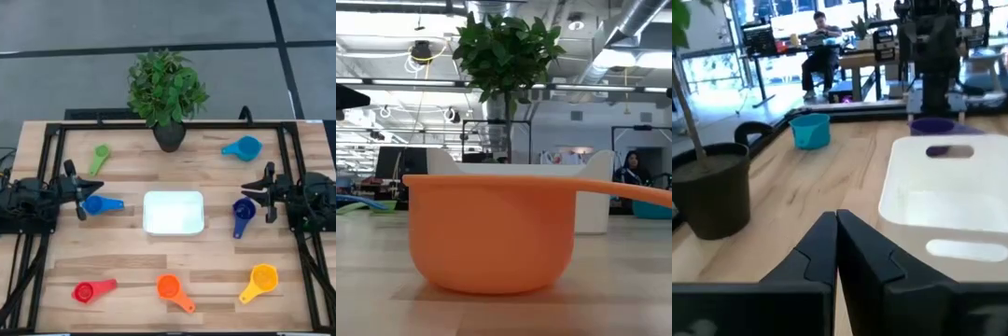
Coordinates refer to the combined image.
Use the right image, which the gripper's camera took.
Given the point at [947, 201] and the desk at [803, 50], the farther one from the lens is the desk at [803, 50].
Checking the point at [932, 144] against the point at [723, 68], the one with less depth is the point at [932, 144].
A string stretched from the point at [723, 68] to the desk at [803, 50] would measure 143 centimeters.
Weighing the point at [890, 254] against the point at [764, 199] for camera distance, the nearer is the point at [890, 254].
